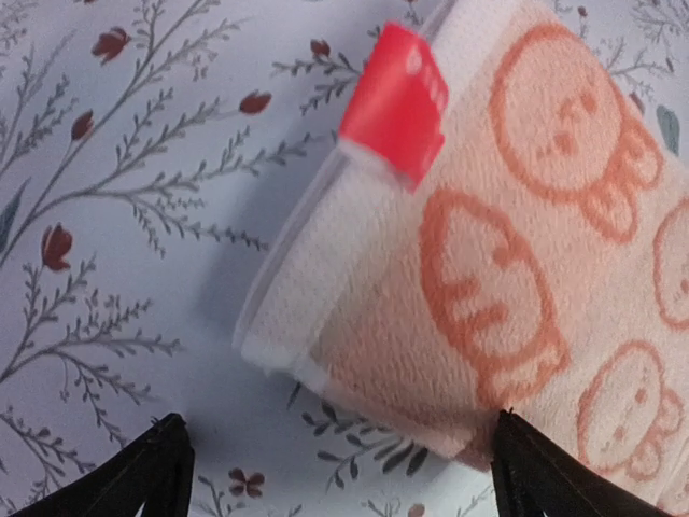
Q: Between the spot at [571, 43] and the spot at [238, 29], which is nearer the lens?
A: The spot at [571, 43].
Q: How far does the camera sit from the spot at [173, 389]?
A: Roughly 9.6 centimetres from the viewpoint.
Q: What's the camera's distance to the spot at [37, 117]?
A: It's about 9.7 centimetres away.
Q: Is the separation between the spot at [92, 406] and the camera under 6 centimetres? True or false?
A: false
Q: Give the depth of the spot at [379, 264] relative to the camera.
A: Around 8.7 centimetres.
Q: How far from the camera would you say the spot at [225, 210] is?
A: 10.0 centimetres, roughly.
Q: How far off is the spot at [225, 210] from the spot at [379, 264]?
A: Around 4.6 centimetres.
